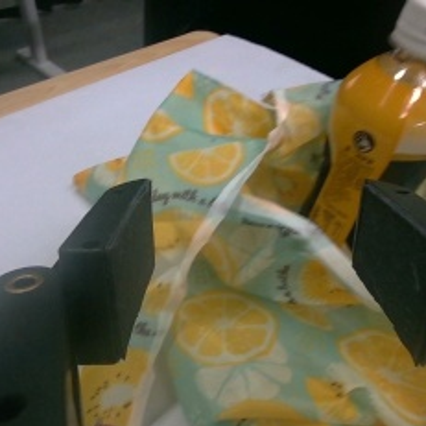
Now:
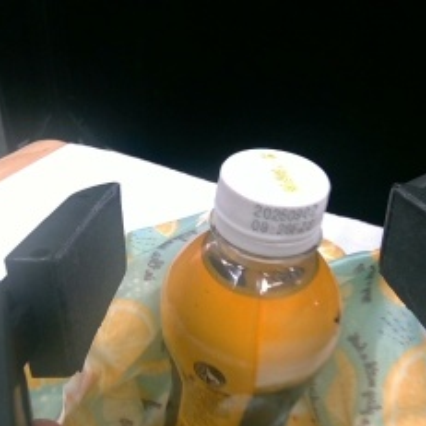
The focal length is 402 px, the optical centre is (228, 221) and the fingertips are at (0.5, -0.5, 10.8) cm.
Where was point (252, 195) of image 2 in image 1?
out of view
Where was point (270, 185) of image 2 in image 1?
out of view
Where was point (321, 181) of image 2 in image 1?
out of view
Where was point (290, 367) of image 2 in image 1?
[423, 143]
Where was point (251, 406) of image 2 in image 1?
[385, 174]
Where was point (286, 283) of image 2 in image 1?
out of view
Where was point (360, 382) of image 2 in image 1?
out of view
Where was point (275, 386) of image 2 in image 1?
[409, 156]
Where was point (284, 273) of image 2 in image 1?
out of view
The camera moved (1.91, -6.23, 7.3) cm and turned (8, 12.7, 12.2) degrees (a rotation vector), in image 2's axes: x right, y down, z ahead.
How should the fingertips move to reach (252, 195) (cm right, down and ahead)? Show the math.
In image 1: out of view, so can't triangulate
Estimated depth ≈ 9.8 cm
Right of the camera = (x − centre x) × depth / focal length = (252 − 228) × 9.8 / 402 = 0.6 cm
Down from the camera = (y − centre y) × depth / focal length = (195 − 221) × 9.8 / 402 = -0.6 cm
Offset = (right, down, depth) − fingertips = (0.6, -0.6, 9.8) − (0.5, -0.5, 10.8) = (0.1, -0.1, -1.0) cm
Between the fingers? yes
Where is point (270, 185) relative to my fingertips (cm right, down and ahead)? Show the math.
In image 1: out of view, so can't triangulate
Estimated depth ≈ 10.1 cm
Right of the camera = (x − centre x) × depth / focal length = (270 − 228) × 10.1 / 402 = 1.1 cm
Down from the camera = (y − centre y) × depth / focal length = (185 − 221) × 10.1 / 402 = -0.9 cm
Offset = (right, down, depth) − fingertips = (1.1, -0.9, 10.1) − (0.5, -0.5, 10.8) = (0.6, -0.4, -0.7) cm
Between the fingers? yes
